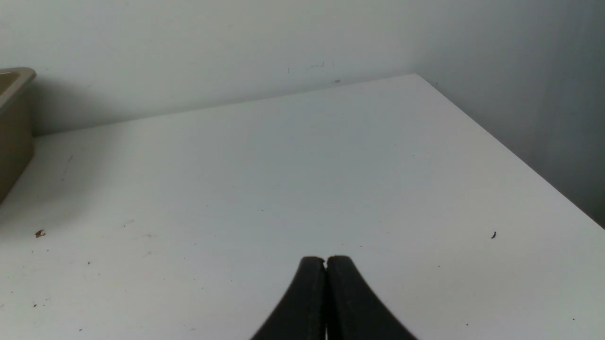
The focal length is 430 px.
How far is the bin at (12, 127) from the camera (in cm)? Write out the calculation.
Actual span ≈ 12.0 cm
Edge pixels: (18, 67), (18, 178)
Span in the image = 178 − 67 = 111 px
Distance = focal length × actual span ÷ span in the image = 430 × 12.0 ÷ 111 = 46.5 cm
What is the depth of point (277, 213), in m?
0.378
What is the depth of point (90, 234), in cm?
37.5
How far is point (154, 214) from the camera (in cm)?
39.0
